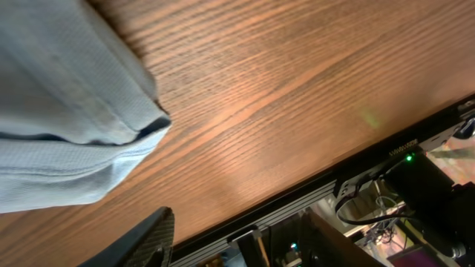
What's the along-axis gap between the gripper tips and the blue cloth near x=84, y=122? Approximately 1.6 centimetres
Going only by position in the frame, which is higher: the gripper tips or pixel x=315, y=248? The gripper tips
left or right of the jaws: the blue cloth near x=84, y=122 Left
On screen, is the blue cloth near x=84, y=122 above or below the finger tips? Above
